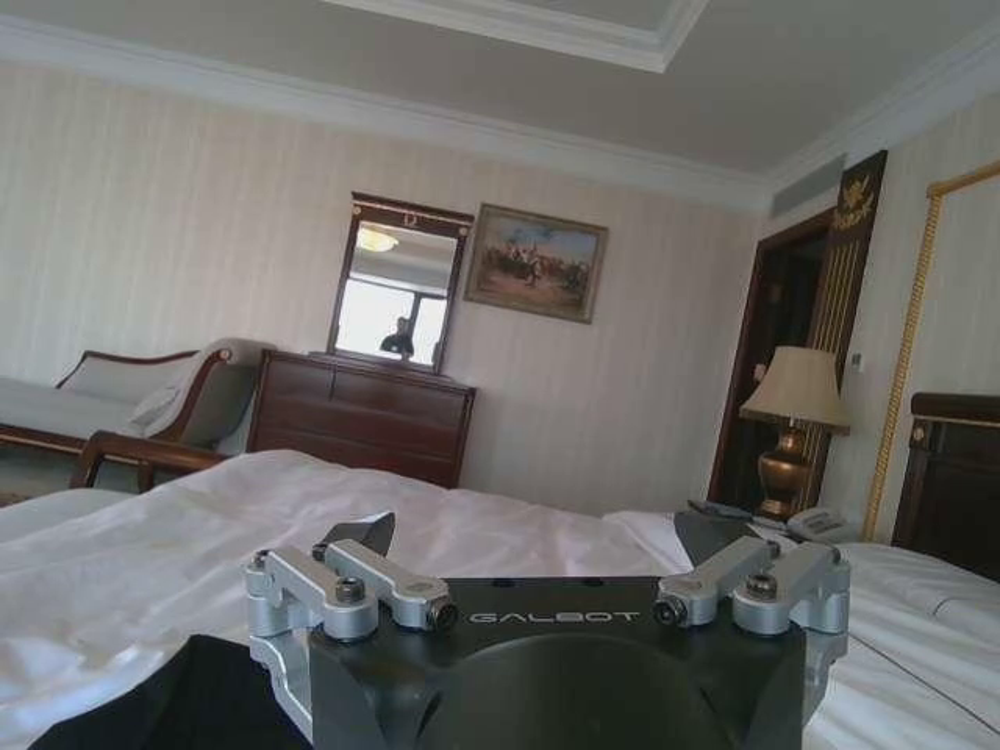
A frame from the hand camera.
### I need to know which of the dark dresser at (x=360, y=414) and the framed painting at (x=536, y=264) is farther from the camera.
the framed painting

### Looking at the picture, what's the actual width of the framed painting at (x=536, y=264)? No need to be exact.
0.8m

